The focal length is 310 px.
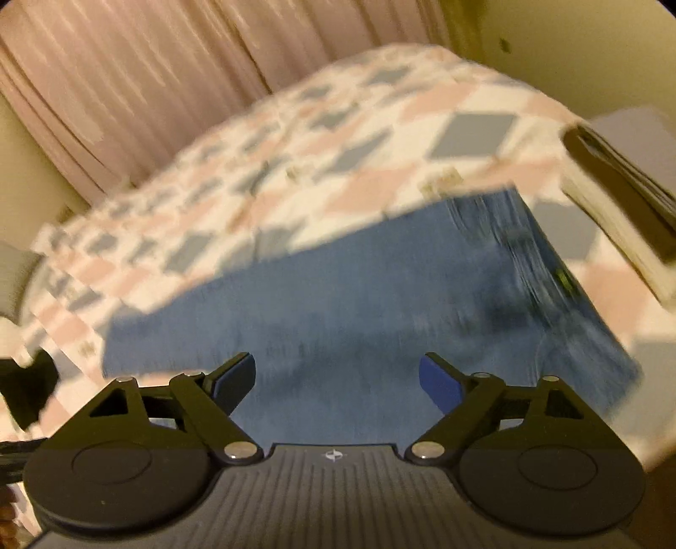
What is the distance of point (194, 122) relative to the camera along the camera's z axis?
159.0 centimetres

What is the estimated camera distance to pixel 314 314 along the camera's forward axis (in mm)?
415

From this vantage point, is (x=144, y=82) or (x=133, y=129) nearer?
(x=144, y=82)

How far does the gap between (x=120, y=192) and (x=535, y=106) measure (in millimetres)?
1950

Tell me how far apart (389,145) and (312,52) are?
1.34 meters

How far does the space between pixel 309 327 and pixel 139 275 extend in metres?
0.61

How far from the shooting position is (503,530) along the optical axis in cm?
3.3

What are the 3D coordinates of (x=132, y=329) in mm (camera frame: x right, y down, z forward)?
(-459, 95, 601)

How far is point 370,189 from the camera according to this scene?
573 mm

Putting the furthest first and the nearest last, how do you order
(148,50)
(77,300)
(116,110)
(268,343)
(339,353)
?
(116,110)
(148,50)
(77,300)
(268,343)
(339,353)

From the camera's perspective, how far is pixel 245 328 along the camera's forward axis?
0.46 meters

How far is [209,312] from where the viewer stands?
51.7 cm

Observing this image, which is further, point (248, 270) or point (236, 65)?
point (236, 65)

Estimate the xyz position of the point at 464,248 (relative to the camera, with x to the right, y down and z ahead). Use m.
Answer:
(0.162, -0.049, 0.374)

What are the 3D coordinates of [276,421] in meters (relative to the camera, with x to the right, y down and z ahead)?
(-0.074, 0.165, 0.358)

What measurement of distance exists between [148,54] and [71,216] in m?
1.14

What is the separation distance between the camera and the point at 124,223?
100.6 centimetres

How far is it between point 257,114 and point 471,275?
107.7 cm

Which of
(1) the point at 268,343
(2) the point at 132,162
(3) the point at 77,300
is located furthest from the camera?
(2) the point at 132,162

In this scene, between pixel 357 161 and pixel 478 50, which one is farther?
pixel 478 50

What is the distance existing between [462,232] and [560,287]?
150mm

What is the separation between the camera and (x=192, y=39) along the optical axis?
46.98 inches

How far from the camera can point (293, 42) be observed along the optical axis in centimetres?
136.0
